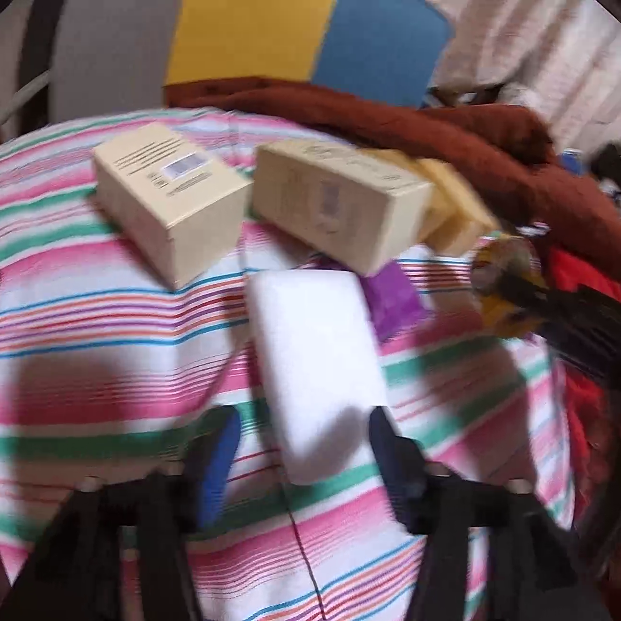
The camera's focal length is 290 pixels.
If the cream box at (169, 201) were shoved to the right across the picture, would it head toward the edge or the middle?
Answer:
the middle
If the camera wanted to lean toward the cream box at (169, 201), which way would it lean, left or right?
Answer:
left
